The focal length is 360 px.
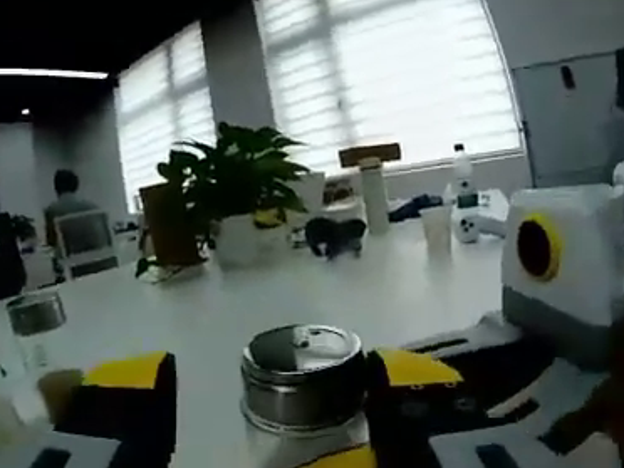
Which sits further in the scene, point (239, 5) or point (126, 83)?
point (126, 83)

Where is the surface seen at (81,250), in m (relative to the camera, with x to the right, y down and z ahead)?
(-1.633, 0.157, 2.135)

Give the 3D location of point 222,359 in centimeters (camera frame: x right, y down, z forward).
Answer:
(-10.0, 14.7, 38.0)

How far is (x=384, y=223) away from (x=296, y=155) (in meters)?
1.72

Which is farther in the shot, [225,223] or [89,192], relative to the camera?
[89,192]

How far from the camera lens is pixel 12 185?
11.237 ft

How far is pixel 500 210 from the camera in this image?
993mm

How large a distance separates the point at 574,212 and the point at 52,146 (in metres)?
5.67

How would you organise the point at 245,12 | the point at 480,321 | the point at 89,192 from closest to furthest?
the point at 480,321 < the point at 245,12 < the point at 89,192

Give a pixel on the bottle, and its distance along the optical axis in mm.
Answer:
(302, 391), 100 mm

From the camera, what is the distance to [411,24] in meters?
1.96

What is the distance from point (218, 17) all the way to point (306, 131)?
4.631 feet

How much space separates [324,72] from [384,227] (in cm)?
174.8

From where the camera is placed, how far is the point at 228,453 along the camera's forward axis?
0.714 feet

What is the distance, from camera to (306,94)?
8.084 ft

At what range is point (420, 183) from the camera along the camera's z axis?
85.36 inches

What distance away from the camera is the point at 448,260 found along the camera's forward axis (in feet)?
2.03

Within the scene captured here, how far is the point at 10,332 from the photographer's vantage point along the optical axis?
0.45m
